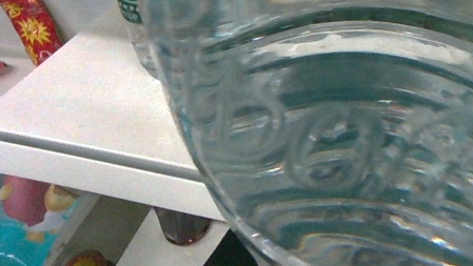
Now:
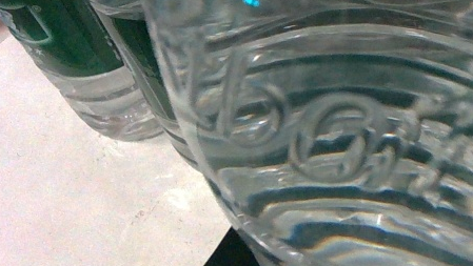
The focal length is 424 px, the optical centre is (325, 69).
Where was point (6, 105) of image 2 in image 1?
[80, 74]
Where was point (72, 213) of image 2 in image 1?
[142, 120]
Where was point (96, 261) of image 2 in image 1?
[165, 139]
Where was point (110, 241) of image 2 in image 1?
[171, 129]
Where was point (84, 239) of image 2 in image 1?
[154, 130]
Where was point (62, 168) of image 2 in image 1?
[130, 100]
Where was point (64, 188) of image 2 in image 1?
[134, 109]
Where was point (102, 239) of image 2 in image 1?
[166, 129]
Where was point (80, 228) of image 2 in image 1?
[150, 126]
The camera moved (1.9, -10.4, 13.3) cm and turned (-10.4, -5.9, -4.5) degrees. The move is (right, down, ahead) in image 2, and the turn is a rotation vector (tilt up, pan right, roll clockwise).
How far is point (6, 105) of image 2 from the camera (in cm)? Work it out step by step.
In image 1: (80, 74)
Lens distortion: small
Corrected for the turn = (80, 74) rotated by (10.4, 5.9, 4.5) degrees = (135, -19)
Parallax in x = 135 − 6 = 129 px
Pixels from centre = 135 − 325 = -190 px
Depth = (focal length × move right − pixels from centre × move ahead) / parallax = (424 × 1.9 − (-190) × 13.3) / 129 = (805.6 − (-2527)) / 129 = 3332.6 / 129 = 25.8 cm
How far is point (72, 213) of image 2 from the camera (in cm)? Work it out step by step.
In image 1: (142, 120)
Lens distortion: small
Corrected for the turn = (142, 120) rotated by (10.4, 5.9, 4.5) degrees = (192, 30)
Parallax in y = 30 − 213 = -183 px
Pixels from centre = 30 − 69 = -39 px
Depth = (focal length × move down − pixels from centre × move ahead) / parallax = (424 × (-10.4) − (-39) × 13.3) / (-183) = (-4409.6 − (-518.7)) / (-183) = -3890.9 / (-183) = 21.3 cm
